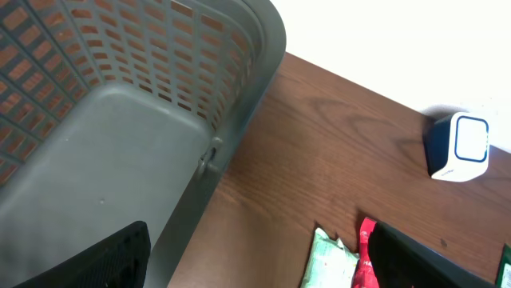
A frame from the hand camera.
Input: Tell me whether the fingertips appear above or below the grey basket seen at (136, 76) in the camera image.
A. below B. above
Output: A
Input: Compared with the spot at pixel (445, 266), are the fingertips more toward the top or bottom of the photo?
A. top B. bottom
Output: A
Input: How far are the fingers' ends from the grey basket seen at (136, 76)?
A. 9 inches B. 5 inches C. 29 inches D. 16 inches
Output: D
